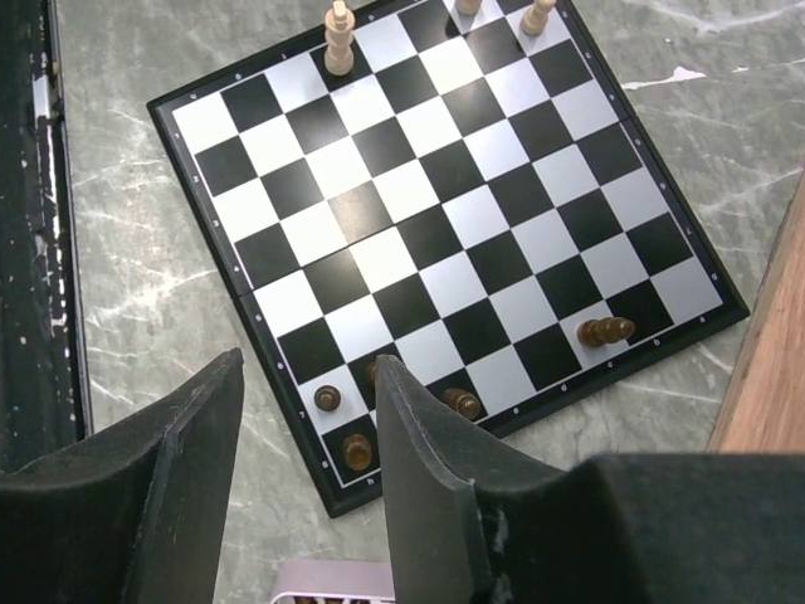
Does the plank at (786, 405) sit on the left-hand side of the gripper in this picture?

no

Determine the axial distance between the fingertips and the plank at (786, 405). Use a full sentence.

Measured along the approach axis, the fingertips are short of the plank at (786, 405) by 3.1 inches.

